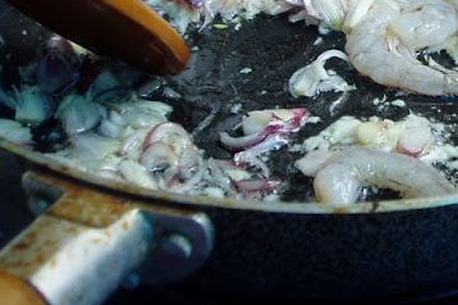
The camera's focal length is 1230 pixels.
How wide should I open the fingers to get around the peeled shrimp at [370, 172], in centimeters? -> 1.7
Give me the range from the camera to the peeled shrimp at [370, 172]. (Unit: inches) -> 14.3
